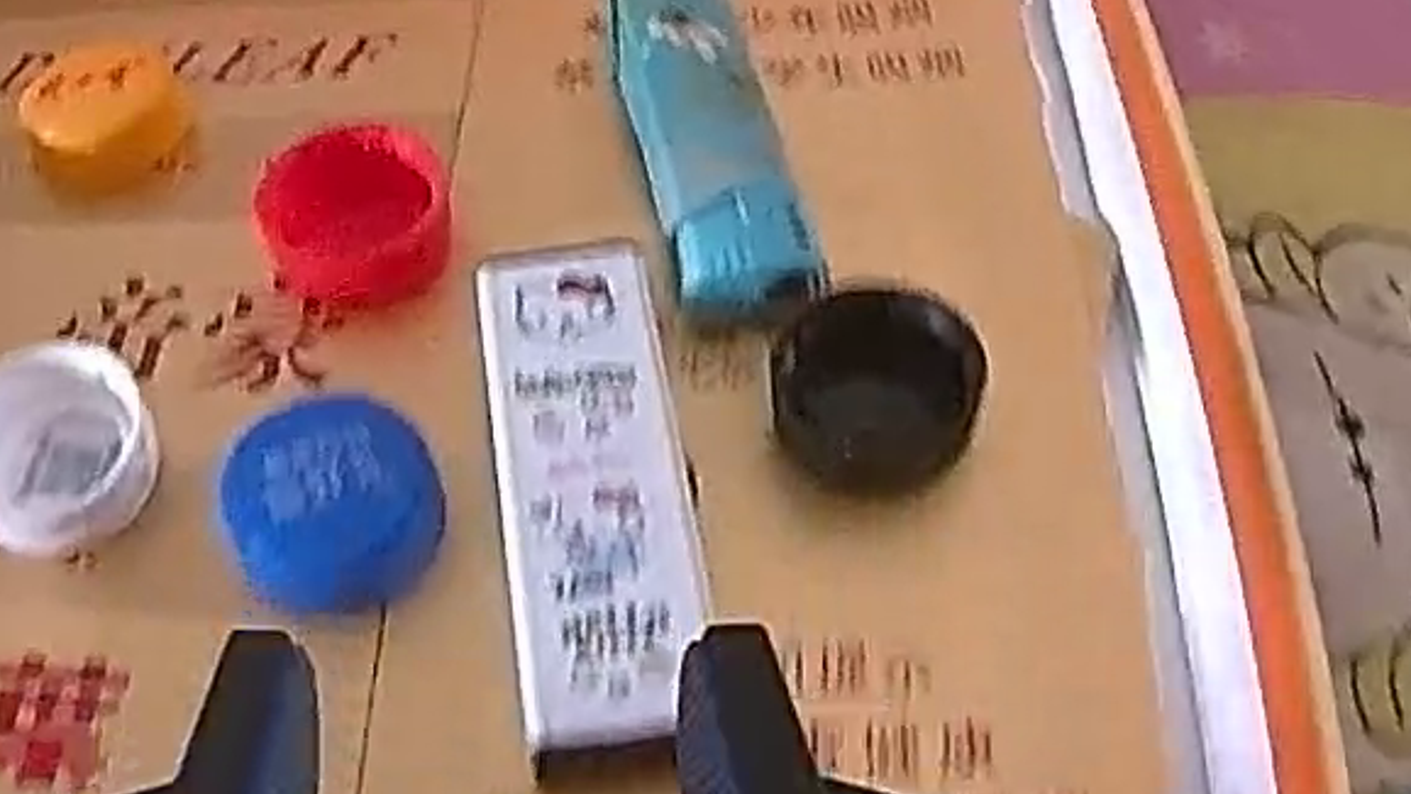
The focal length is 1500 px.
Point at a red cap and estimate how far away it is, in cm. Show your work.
Position in the image: (355, 203)
Edges: (260, 236), (449, 198)
Span in the image = √((449 − 260)² + (236 − 198)²) = 193 px
Actual span ≈ 3.1 cm
Distance from the camera = focal length × actual span / span in the image = 1500 × 3.1 / 193 = 24.1 cm
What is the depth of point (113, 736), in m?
0.189
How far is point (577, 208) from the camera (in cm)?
24.5
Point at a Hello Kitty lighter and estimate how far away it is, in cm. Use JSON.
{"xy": [736, 225], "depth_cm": 22.1}
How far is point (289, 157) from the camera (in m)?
0.240
